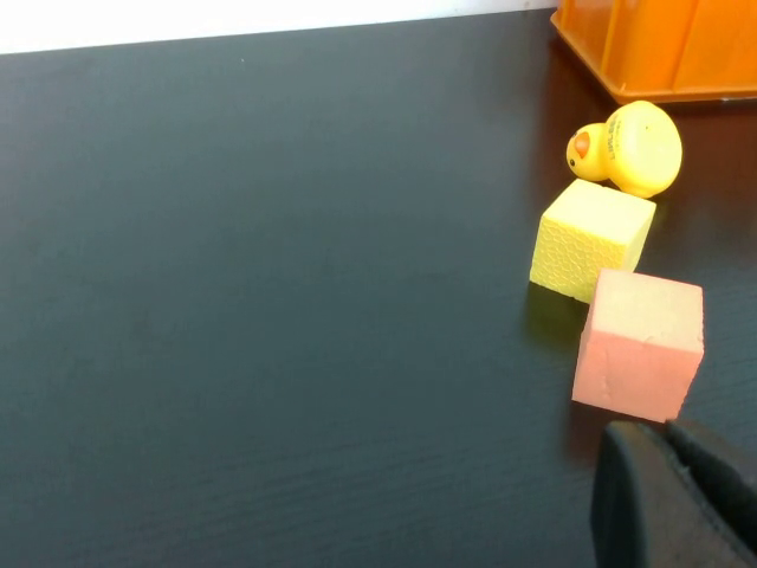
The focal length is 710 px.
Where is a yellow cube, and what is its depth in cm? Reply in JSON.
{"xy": [591, 237], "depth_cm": 26.7}
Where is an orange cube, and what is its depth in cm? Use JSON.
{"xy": [639, 343], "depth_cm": 22.5}
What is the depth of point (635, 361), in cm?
22.9
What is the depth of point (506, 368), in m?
0.259
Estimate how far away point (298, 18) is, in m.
0.517
